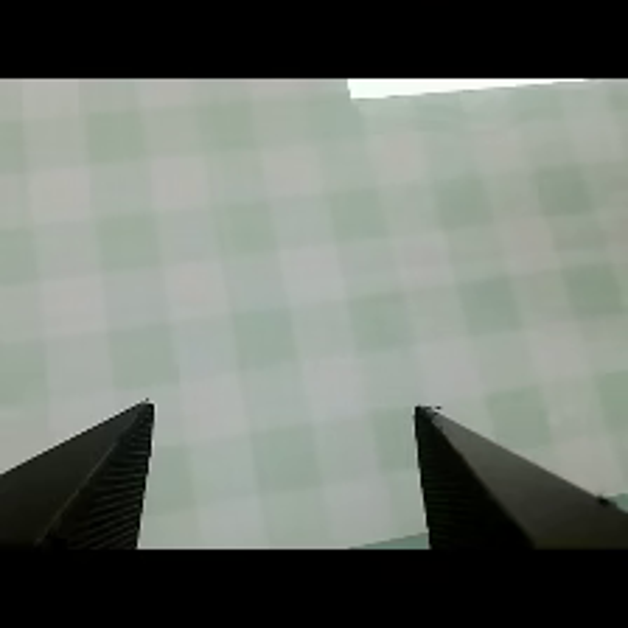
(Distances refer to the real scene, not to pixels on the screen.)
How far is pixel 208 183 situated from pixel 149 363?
127mm

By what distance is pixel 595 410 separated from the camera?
44.0 cm

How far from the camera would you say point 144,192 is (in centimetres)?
44.4

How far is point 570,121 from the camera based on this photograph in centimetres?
49.6

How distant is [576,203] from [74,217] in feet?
1.133

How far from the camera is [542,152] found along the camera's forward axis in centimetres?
48.6

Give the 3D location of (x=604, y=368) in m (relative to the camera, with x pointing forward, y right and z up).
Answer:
(0.448, 0.207, -0.029)

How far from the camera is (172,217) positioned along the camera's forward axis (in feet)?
1.450

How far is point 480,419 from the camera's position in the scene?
16.90 inches

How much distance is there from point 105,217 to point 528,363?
0.960 ft

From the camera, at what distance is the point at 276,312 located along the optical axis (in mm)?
433

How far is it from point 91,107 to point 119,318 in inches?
5.91

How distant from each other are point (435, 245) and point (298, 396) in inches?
5.56

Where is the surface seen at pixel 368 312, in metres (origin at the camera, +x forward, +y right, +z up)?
(0.440, 0.049, 0.008)

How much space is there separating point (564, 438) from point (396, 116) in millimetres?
249

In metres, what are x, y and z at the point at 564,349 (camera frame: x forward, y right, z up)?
(0.448, 0.181, -0.016)

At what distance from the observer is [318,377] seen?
425 mm

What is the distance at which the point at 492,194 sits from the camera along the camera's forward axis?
1.550 ft
